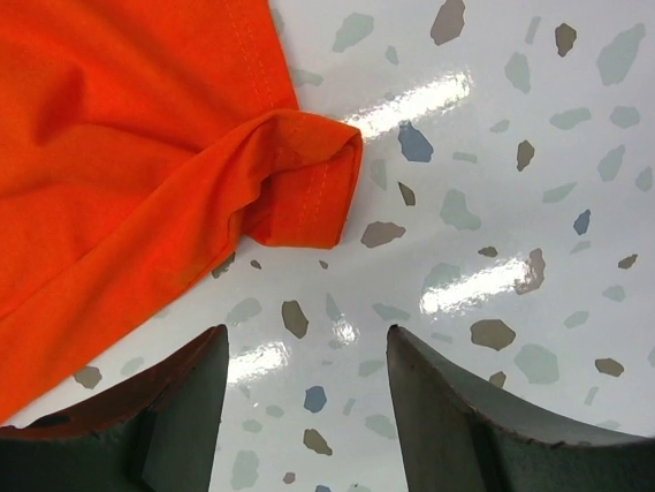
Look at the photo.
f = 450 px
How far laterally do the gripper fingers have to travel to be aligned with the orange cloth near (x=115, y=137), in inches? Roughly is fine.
4in to the left, approximately.
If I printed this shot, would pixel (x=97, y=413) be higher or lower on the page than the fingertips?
Pixel (x=97, y=413) is lower in the shot.
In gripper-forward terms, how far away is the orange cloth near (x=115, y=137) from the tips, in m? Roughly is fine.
The orange cloth near (x=115, y=137): 0.11m.
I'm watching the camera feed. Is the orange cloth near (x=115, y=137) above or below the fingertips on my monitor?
In the photo, the orange cloth near (x=115, y=137) is above the fingertips.
